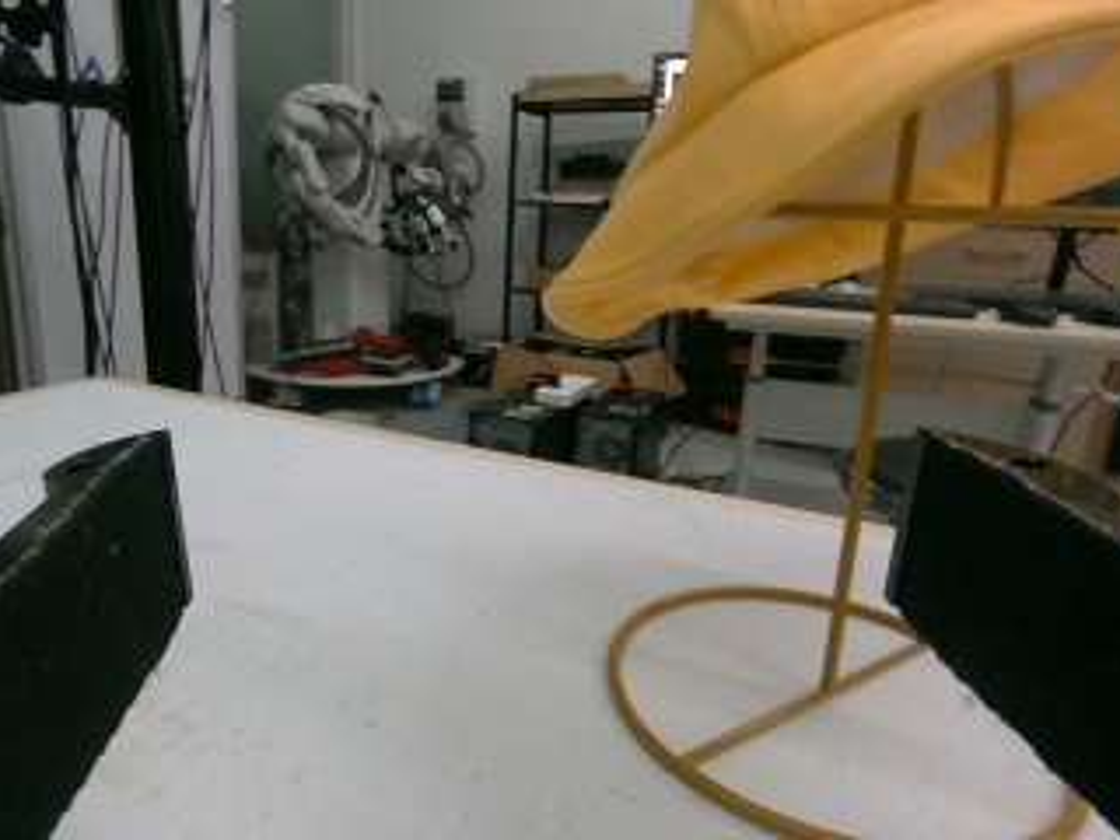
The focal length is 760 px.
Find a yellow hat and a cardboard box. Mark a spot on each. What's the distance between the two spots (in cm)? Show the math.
Yellow hat: at (813, 71), depth ≈ 18.1 cm
Cardboard box: at (631, 358), depth ≈ 270.6 cm
Gap in the image plane ≈ 55.8 cm
Depth gap = 270.6 − 18.1 = 252.5 cm
Total distance = √(gap in the image plane² + depth gap²) = √(55.8² + 252.5²) = 258.6 cm
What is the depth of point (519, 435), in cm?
169.1
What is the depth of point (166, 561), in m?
0.089
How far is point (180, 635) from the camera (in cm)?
31.8
